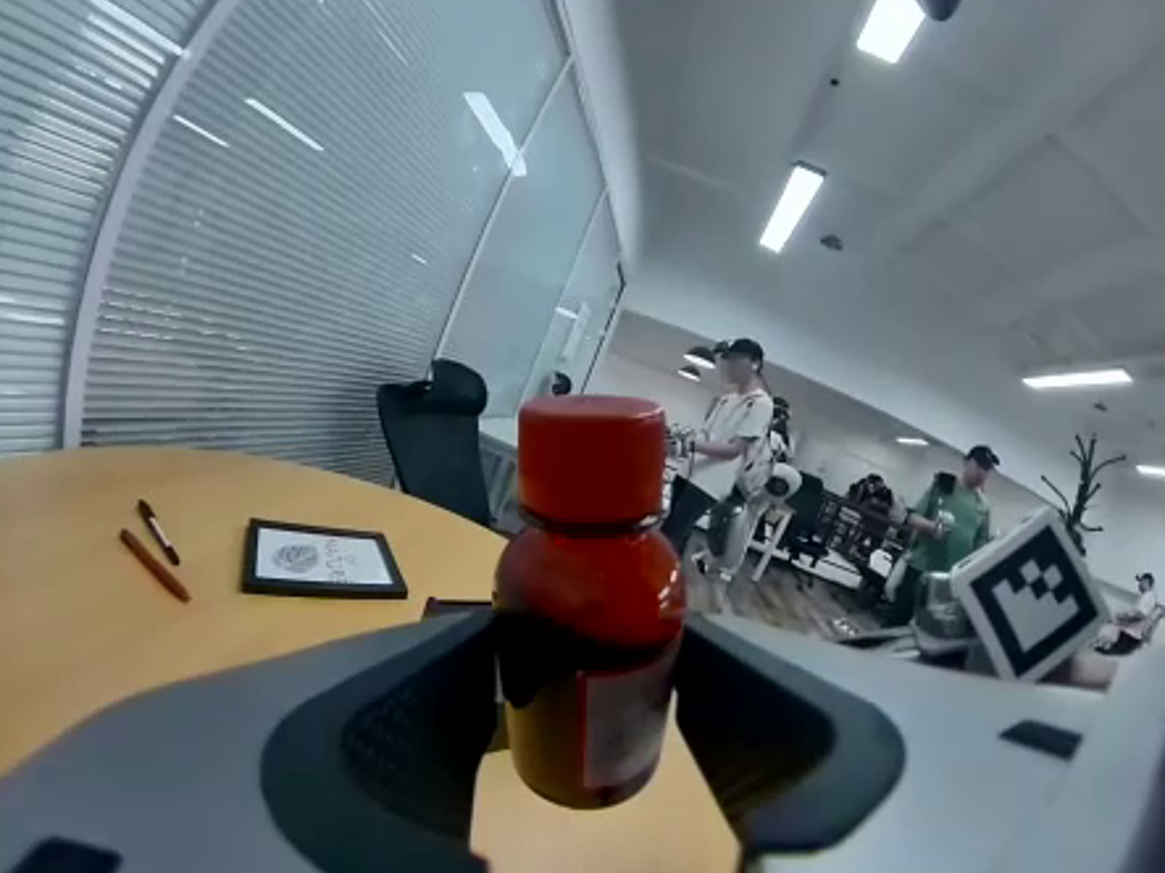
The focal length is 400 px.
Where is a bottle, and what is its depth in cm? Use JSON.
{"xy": [590, 595], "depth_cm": 7.1}
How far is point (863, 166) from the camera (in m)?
2.388
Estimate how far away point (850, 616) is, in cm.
315.6
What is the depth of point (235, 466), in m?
0.567
